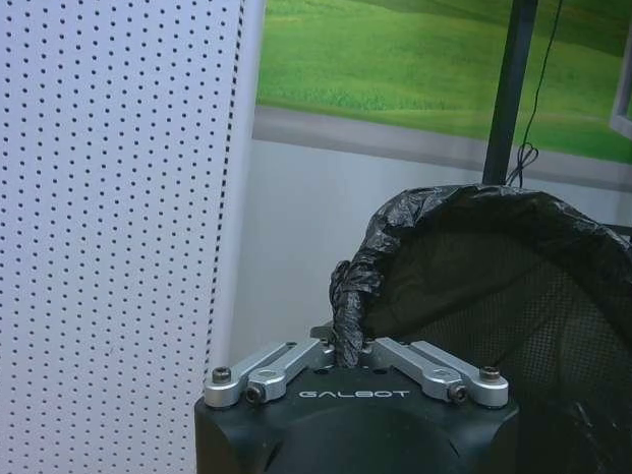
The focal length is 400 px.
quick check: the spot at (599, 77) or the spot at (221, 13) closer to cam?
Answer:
the spot at (221, 13)
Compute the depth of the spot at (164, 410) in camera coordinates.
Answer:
about 52.4 cm
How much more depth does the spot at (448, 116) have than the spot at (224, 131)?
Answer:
about 59.4 cm
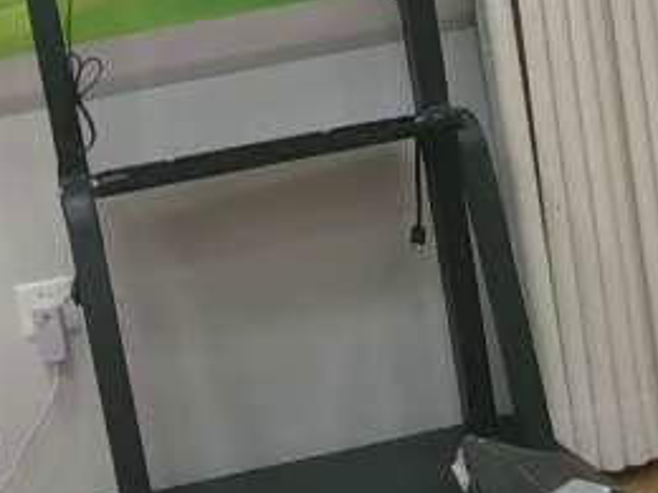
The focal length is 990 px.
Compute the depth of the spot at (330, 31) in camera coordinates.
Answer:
about 152.5 cm
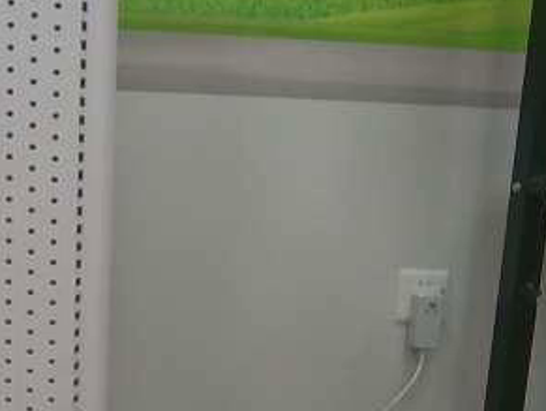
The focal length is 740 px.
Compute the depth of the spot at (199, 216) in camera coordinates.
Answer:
about 112.3 cm
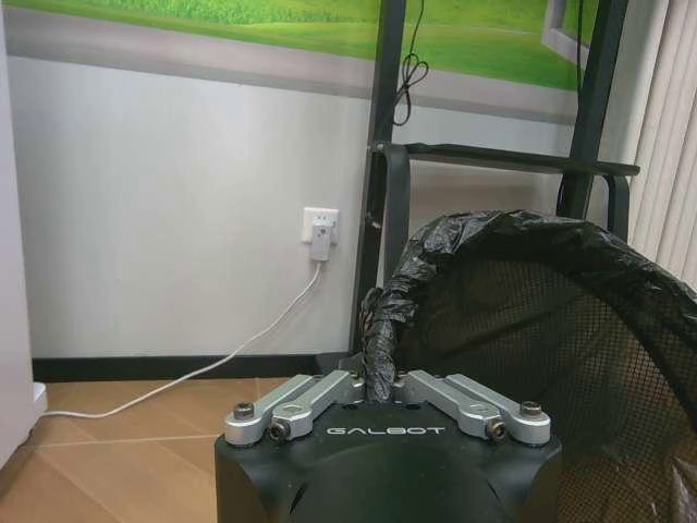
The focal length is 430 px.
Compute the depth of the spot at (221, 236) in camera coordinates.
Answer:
about 99.3 cm
